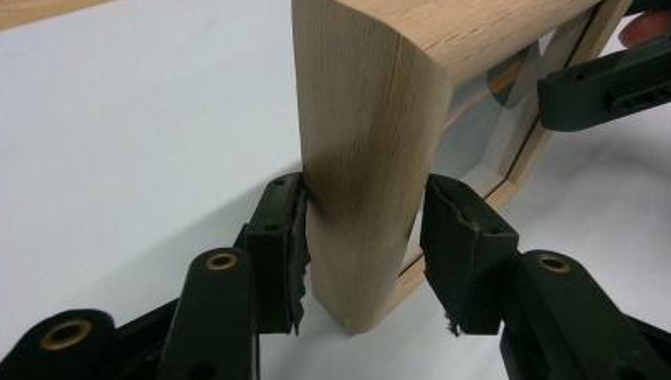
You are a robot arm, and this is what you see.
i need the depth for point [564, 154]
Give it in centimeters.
21.9
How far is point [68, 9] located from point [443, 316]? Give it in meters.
0.374
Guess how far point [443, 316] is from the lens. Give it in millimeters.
154
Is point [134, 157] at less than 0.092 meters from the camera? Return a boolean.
False
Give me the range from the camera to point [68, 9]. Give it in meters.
0.301
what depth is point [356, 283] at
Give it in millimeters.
103
